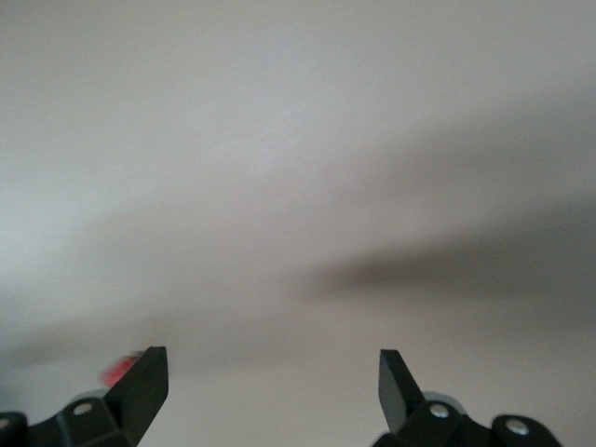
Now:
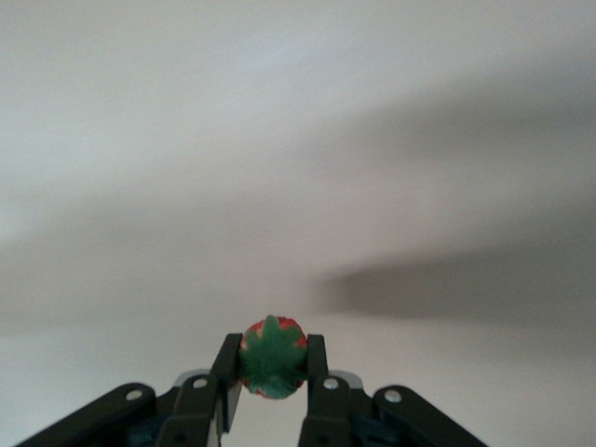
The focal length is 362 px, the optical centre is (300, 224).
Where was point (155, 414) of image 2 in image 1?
on the gripper
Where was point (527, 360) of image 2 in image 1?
[568, 360]
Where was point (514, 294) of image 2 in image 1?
[552, 302]
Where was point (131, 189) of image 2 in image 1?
[216, 231]
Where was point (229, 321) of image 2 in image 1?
[301, 343]
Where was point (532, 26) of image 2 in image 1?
[547, 97]
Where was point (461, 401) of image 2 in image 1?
[513, 402]
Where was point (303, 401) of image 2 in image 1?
[368, 414]
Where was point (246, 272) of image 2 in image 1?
[318, 298]
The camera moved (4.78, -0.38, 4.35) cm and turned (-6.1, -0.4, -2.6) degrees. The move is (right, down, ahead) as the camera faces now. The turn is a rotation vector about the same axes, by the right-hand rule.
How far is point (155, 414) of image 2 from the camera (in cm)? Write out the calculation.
Same point in image 1: it moves with the camera, so can't triangulate
Estimated depth ≈ 10.7 cm
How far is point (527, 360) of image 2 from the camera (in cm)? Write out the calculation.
Same point in image 1: (568, 360)
Lens distortion: small
With the camera's turn undone = (568, 360) rotated by (6.1, 0.4, 2.6) degrees = (557, 330)
Parallax in x = 557 - 527 = 30 px
Pixels from centre = 557 - 300 = 257 px
Depth = (focal length * move right - pixels from centre * move ahead) / parallax = (362 * 4.78 - 257 * 4.35) / 30 = (1730.36 - 1117.95) / 30 = 612.41 / 30 = 20.4 cm
